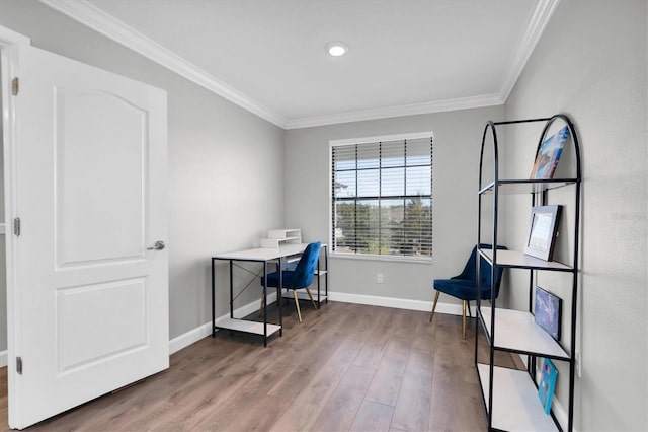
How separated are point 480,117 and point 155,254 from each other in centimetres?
346

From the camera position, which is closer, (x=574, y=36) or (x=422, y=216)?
(x=574, y=36)

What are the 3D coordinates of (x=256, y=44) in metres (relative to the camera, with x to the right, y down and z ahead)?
(-0.51, -1.30, 2.40)

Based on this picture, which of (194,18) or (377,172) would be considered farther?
(377,172)

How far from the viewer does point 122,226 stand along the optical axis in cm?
204

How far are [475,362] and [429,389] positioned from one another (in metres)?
0.52

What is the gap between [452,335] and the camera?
3.03 metres

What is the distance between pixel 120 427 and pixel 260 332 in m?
1.27

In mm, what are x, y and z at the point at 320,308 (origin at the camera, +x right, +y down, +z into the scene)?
(-43, 1129, 3854)

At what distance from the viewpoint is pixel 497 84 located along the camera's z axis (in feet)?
10.2

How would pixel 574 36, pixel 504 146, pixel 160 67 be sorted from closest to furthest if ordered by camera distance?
pixel 574 36, pixel 160 67, pixel 504 146

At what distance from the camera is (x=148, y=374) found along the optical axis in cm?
216

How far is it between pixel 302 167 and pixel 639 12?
3.56 metres

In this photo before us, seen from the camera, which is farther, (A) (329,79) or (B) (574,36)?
(A) (329,79)

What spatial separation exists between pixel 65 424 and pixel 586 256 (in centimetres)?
278

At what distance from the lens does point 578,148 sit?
1.49 meters

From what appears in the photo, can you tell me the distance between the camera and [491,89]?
3238mm

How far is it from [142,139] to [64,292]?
104 cm

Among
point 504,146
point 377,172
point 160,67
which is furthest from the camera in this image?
point 377,172

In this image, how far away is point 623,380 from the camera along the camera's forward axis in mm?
1146

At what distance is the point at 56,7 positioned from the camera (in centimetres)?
190

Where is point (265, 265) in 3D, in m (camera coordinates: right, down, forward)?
(-0.52, 0.44, 2.81)

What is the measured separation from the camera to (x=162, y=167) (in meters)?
2.26
